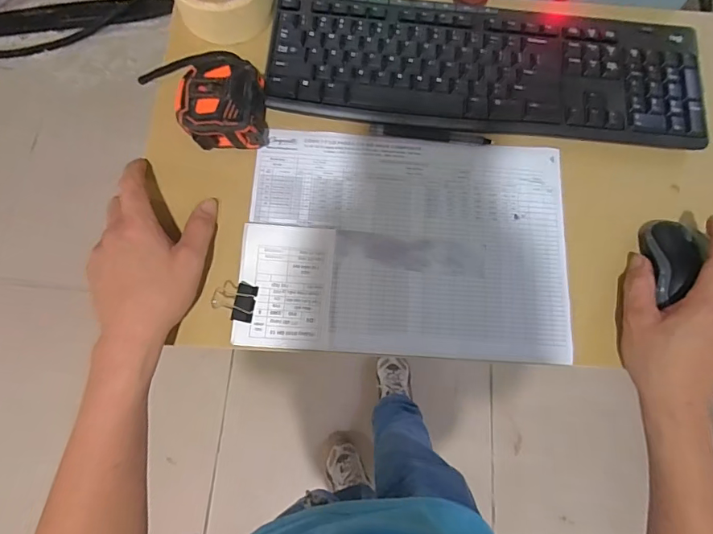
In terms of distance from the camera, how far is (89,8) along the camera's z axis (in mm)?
1700

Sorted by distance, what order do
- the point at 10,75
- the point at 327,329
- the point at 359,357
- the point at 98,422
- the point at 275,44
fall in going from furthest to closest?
the point at 10,75 → the point at 359,357 → the point at 275,44 → the point at 327,329 → the point at 98,422

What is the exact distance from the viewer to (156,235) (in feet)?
1.22

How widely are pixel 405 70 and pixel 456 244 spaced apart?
177 millimetres

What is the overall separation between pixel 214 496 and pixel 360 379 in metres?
0.53

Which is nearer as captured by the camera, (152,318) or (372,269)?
(152,318)

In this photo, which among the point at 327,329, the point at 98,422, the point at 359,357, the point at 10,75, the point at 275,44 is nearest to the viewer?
the point at 98,422

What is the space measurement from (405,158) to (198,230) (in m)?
0.20

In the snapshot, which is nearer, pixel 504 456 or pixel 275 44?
pixel 275 44

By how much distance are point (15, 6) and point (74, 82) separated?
39.7 cm

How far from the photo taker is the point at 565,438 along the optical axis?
1.34 metres

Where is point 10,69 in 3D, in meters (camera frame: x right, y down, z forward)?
(-1.230, -0.703, 1.645)

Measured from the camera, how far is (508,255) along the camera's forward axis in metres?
0.43

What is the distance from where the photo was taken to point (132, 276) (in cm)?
35.7

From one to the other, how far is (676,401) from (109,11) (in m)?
2.03

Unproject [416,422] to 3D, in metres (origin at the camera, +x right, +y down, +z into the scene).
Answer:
(0.135, 0.350, 1.040)

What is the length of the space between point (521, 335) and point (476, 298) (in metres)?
0.05

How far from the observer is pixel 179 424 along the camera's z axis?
133.8 cm

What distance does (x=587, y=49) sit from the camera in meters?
0.46

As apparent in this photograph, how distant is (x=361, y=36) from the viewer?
45.5 centimetres

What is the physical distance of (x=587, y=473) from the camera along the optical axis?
1.30 m

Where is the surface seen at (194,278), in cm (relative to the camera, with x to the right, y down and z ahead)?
(-13.3, 1.0, 37.8)

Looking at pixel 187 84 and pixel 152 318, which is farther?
pixel 187 84
